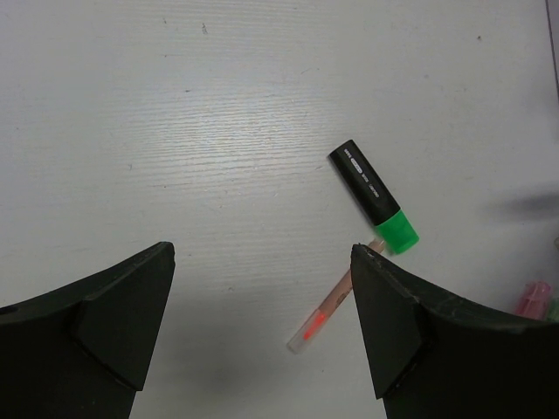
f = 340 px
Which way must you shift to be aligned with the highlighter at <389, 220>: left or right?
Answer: right
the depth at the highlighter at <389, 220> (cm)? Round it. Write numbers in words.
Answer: twenty-nine centimetres
